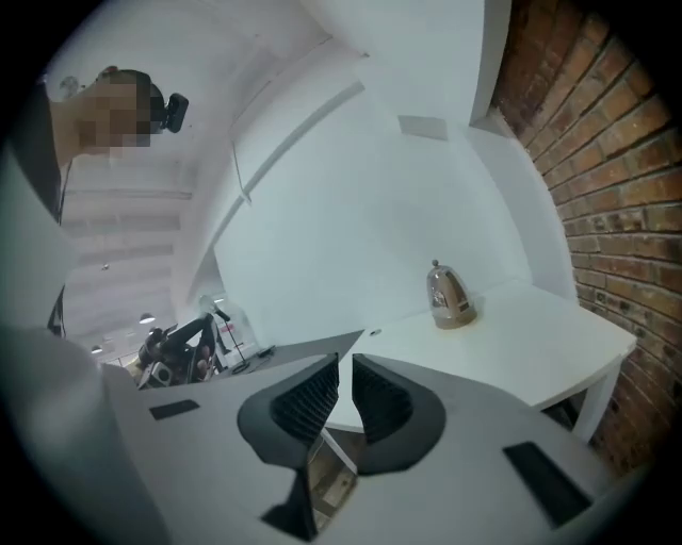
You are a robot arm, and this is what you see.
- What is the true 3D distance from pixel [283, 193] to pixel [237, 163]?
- around 80 cm
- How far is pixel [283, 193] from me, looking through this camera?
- around 104 cm
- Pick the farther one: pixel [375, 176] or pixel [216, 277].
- pixel [216, 277]
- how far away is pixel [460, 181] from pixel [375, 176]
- around 41 cm
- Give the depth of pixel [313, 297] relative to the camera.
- around 104 cm
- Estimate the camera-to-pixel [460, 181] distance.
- around 55 cm
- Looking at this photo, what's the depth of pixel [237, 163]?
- around 121 cm
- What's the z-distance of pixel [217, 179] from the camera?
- around 143 cm
